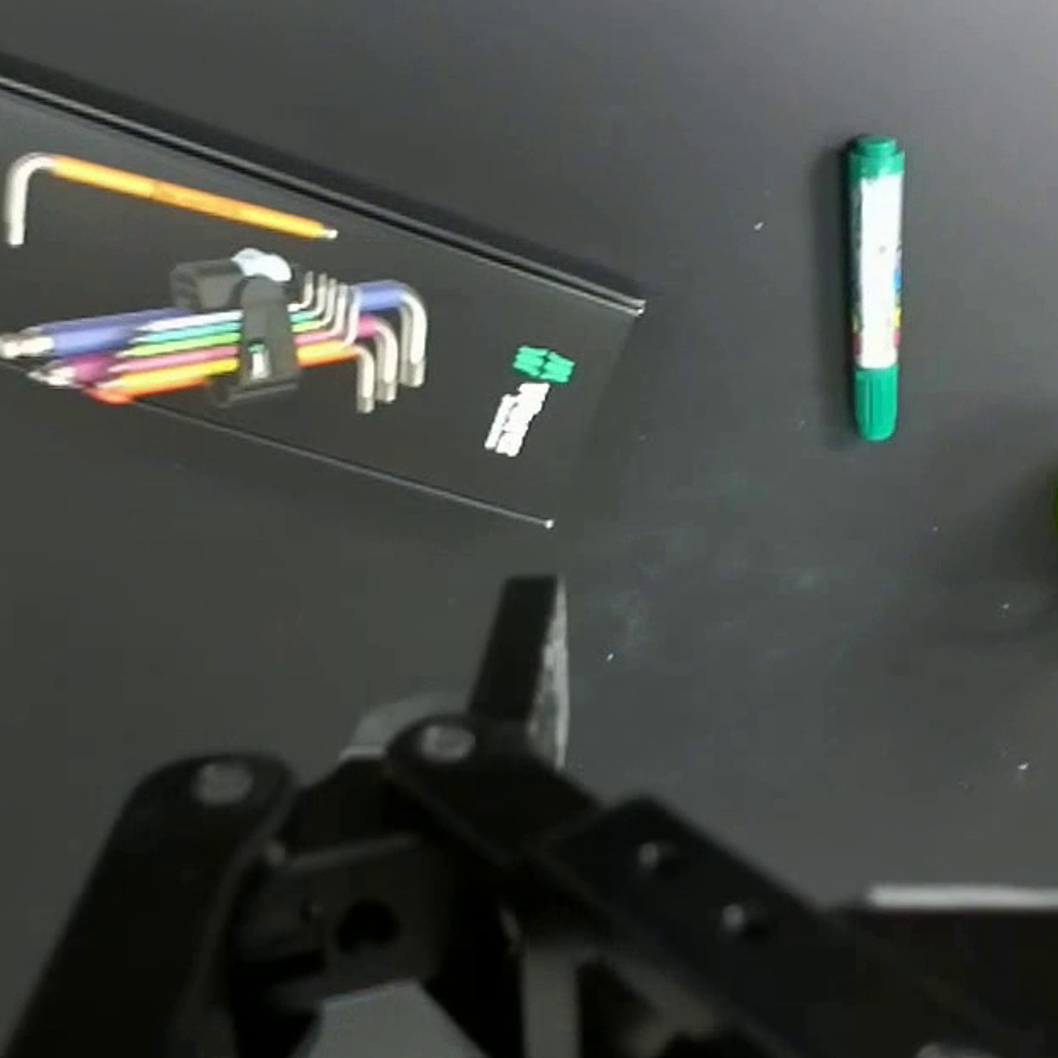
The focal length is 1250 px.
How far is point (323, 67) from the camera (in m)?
0.428
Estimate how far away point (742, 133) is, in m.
0.455
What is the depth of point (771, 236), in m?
0.474
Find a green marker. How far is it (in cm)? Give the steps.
Location: (873, 155)
Endpoints: (876, 138), (876, 440)
Size in pixels = 440 - 138 = 302 px
Real size ~ 11.9 cm
Depth = focal length * real size / size in pixels = 1250 * 11.9 / 302 = 49.3 cm
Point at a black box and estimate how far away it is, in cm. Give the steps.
Location: (111, 253)
Endpoints: (186, 419), (280, 162)
Size in pixels = sqrt((280 - 186)**2 + (419 - 162)**2) = 274 px
Real size ~ 9.8 cm
Depth = focal length * real size / size in pixels = 1250 * 9.8 / 274 = 44.7 cm
